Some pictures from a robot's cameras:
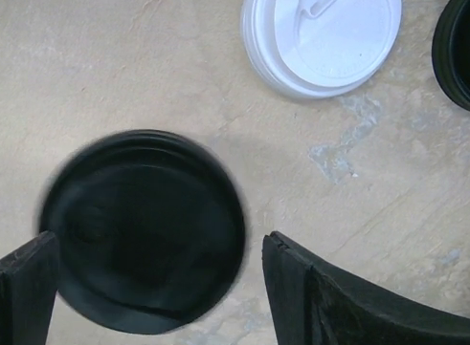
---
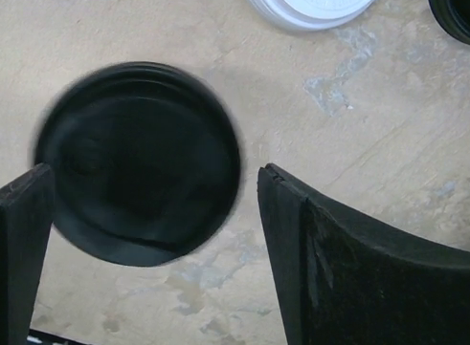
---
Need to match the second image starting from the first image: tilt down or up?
down
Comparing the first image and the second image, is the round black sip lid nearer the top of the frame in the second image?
yes
